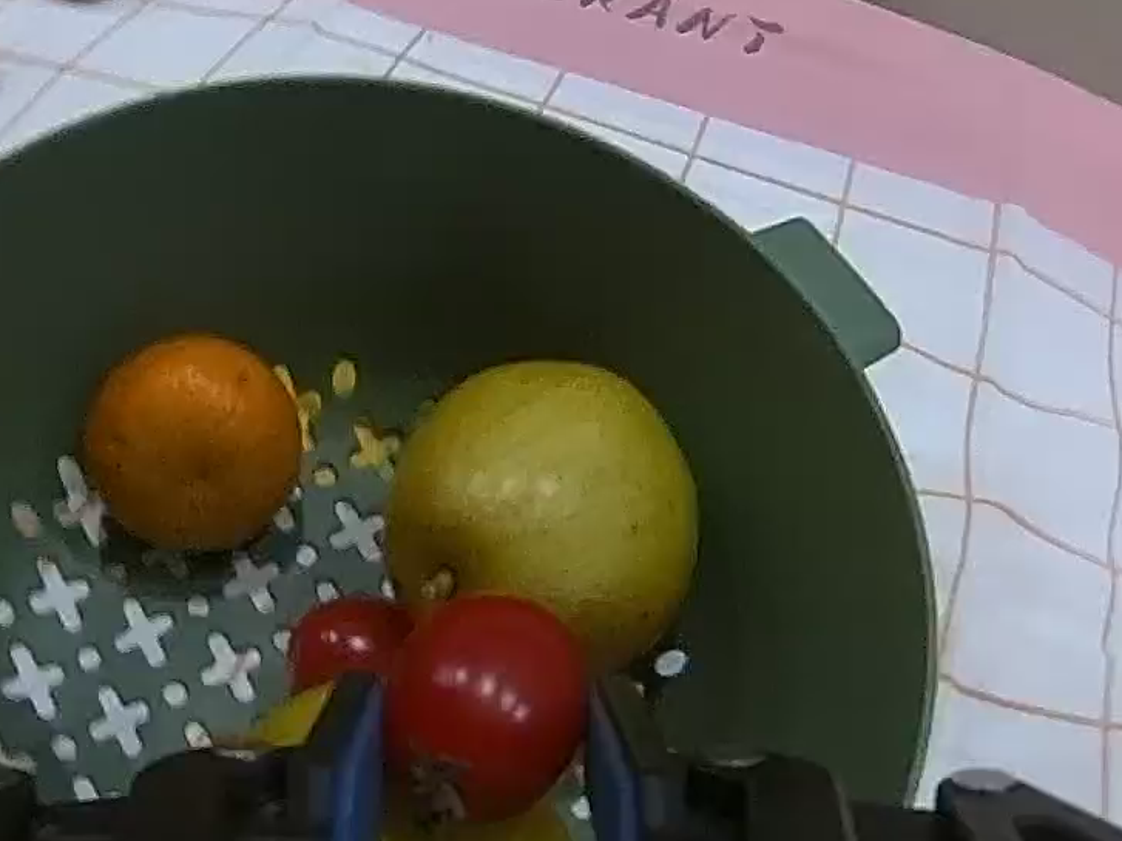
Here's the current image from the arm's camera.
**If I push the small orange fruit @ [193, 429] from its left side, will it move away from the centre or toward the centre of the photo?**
toward the centre

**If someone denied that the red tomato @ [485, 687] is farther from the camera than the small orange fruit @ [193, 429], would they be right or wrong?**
right

